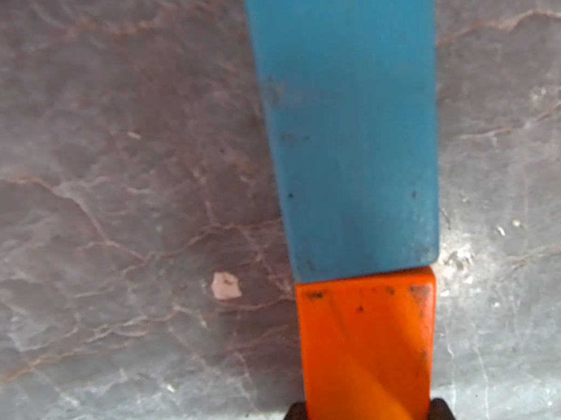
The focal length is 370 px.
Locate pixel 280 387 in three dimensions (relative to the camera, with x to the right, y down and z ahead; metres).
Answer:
(0.001, 0.045, 0.101)

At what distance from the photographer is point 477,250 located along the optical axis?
3.21 inches

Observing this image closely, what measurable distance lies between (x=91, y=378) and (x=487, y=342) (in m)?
0.103

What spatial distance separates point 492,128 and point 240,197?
57mm

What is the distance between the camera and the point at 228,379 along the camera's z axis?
0.102 metres

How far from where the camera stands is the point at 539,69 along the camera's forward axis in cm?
6.6

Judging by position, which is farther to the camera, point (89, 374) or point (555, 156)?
point (89, 374)

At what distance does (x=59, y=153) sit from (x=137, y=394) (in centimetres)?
5.9

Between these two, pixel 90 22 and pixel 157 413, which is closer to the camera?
pixel 90 22

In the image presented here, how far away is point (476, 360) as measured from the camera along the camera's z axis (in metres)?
0.092

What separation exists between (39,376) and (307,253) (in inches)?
3.07

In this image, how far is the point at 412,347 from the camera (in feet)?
0.239

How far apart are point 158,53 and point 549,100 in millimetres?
80

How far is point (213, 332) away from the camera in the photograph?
0.097 metres

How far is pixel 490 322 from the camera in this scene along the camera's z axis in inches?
3.45

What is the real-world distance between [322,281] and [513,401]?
76mm

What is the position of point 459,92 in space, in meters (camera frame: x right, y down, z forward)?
(0.037, -0.023, 0.070)

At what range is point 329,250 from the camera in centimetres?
7.0

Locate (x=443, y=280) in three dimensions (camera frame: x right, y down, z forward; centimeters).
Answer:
(4.1, 1.7, 8.5)

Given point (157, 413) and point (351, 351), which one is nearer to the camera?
point (351, 351)

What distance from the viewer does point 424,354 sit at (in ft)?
0.240
